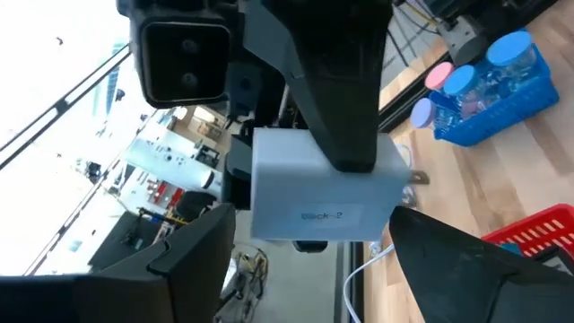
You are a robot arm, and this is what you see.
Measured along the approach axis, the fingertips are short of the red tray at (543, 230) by 6.0 inches.
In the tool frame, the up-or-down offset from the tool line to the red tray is 4.2 inches down.
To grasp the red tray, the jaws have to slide right.
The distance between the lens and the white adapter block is 4.0 inches.
